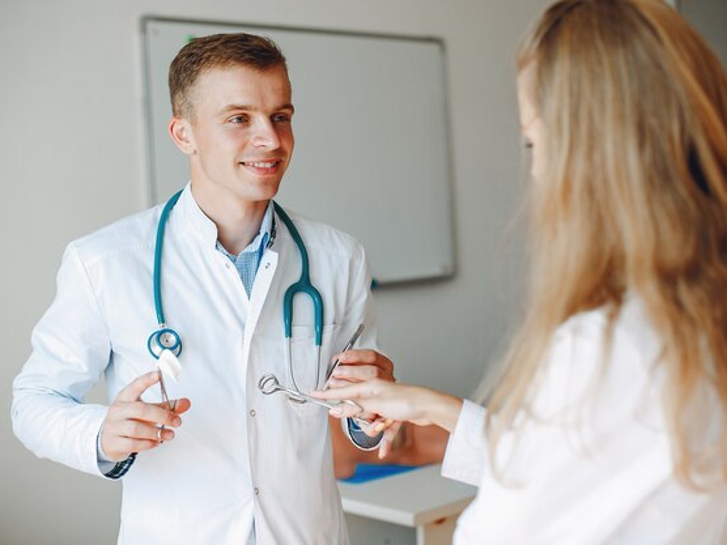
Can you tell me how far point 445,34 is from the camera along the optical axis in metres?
4.02

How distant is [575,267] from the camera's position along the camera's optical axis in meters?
0.99

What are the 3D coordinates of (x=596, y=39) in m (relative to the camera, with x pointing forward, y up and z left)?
(1.00, 0.25, -0.25)

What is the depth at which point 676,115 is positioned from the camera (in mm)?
969

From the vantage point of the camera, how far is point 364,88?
12.1 ft

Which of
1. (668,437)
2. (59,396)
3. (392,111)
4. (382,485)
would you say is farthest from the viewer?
(392,111)

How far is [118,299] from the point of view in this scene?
1.64 metres

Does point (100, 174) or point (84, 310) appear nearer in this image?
point (84, 310)

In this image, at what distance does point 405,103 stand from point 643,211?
2.96 m

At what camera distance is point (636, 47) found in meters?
0.98

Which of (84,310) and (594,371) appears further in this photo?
(84,310)

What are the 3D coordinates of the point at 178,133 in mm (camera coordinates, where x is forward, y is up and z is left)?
(1852, 275, 366)

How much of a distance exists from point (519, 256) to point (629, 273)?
55 centimetres

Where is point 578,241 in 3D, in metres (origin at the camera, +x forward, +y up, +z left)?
(1.00, 0.03, -0.23)

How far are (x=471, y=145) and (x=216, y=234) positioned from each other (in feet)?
8.38

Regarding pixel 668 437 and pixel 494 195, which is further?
pixel 494 195

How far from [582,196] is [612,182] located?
0.04 meters

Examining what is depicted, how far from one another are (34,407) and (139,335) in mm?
208

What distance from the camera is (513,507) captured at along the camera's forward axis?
99 cm

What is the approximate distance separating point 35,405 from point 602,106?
3.56 ft

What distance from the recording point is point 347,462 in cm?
292

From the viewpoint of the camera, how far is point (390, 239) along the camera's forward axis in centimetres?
378

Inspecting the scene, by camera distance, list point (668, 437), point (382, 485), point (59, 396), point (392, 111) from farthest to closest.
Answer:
point (392, 111), point (382, 485), point (59, 396), point (668, 437)
